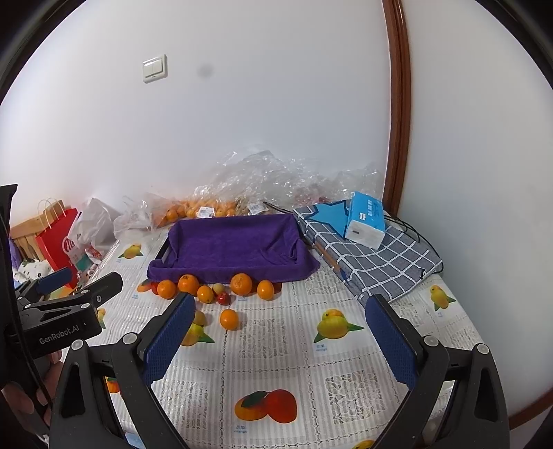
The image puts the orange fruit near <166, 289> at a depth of thirty-six centimetres.
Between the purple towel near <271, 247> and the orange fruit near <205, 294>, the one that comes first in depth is the orange fruit.
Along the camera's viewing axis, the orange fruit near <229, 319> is thirty-two centimetres out.
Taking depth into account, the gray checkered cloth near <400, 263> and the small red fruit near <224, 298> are thirty-seven centimetres apart.
